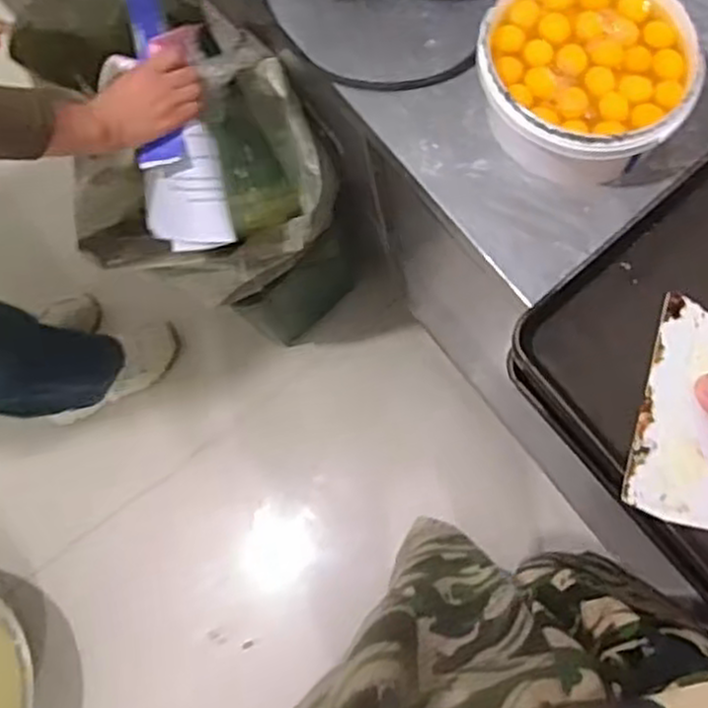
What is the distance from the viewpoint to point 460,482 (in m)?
1.487

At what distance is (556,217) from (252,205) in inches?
18.69

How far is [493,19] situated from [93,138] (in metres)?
0.424

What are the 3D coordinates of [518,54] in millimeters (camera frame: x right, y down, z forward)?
(158, -288, 697)

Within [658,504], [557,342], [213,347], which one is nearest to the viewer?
[658,504]

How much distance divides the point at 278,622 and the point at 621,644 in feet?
3.449

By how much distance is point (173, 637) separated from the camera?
1.454 meters

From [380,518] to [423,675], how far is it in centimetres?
95.2

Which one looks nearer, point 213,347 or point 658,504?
point 658,504

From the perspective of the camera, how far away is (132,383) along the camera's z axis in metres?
1.528

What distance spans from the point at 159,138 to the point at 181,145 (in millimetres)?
26

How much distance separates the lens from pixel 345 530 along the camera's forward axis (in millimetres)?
1514

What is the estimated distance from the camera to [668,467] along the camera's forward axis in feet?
1.356

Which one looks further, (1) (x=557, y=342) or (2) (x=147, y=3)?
(2) (x=147, y=3)

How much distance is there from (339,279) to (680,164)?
2.489ft

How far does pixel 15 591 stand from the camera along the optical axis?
1.499 meters

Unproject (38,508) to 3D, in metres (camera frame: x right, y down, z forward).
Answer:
(-0.537, 0.255, 1.572)

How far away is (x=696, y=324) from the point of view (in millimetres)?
440

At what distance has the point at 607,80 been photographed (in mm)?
677

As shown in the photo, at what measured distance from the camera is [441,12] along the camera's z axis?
798 millimetres

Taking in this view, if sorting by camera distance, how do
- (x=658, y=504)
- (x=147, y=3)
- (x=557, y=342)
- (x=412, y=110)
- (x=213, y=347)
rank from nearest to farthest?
(x=658, y=504)
(x=557, y=342)
(x=412, y=110)
(x=147, y=3)
(x=213, y=347)

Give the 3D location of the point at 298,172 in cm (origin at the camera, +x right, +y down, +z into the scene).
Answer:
(-6.6, -23.8, 100.7)

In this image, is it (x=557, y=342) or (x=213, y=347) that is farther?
(x=213, y=347)
